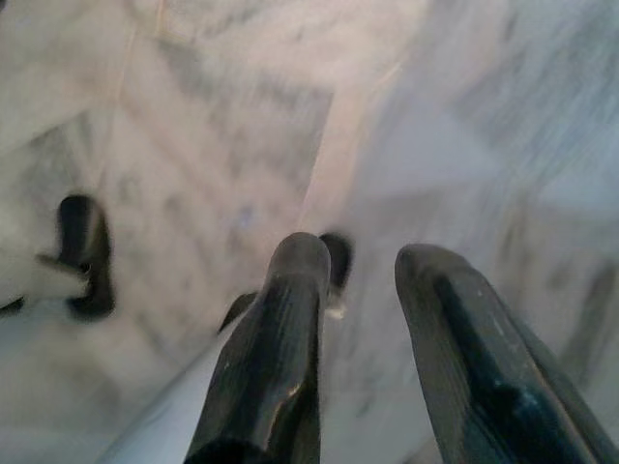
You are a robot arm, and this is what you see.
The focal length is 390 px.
The distance from the camera to pixel (x=54, y=166) is 60.9 centimeters.
A string stretched from pixel (x=117, y=188) to pixel (x=356, y=397) would measure 53.8 centimeters.
The real-world distance between pixel (x=343, y=256) and pixel (x=54, y=166) is approximately 48.0 centimeters.
Measured from the camera, pixel (x=183, y=186) is 62.6 centimeters away.
